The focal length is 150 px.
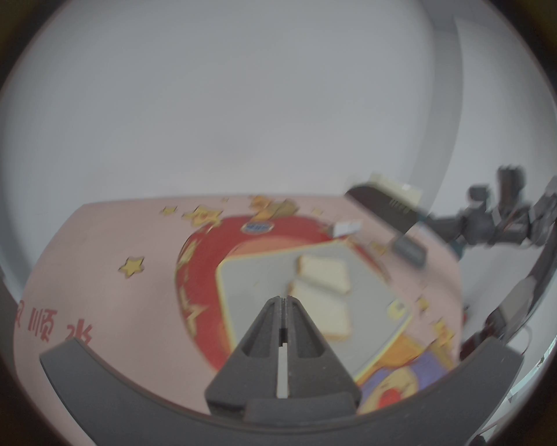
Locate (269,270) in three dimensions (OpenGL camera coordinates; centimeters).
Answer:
(-1.4, -6.7, -20.5)

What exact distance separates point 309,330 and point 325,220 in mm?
349

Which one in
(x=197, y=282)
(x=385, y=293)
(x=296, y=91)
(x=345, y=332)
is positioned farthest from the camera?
(x=296, y=91)

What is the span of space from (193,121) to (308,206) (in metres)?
0.38

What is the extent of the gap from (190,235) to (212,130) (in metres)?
0.26

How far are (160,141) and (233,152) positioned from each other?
0.18m

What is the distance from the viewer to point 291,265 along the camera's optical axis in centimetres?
22.1

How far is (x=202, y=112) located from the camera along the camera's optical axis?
0.913 ft

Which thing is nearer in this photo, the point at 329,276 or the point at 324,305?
the point at 324,305

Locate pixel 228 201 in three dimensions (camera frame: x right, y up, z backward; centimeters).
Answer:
(-12.7, 5.2, -36.7)

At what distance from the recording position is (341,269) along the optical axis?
0.21 m

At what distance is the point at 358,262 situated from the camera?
0.834 feet

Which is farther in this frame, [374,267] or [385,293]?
[374,267]

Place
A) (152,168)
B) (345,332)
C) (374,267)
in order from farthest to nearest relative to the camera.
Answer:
(152,168) → (374,267) → (345,332)

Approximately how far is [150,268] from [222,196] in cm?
26.5

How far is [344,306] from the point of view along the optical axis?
170 mm

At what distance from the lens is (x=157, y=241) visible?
0.652ft

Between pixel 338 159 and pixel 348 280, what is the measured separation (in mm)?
502

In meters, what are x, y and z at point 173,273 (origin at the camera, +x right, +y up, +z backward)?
(-0.133, -0.065, -0.162)

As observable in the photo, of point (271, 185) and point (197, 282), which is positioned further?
point (271, 185)

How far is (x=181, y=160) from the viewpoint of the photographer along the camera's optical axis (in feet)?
1.01

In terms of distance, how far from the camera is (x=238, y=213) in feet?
1.07

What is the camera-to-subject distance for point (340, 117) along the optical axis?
0.46 metres
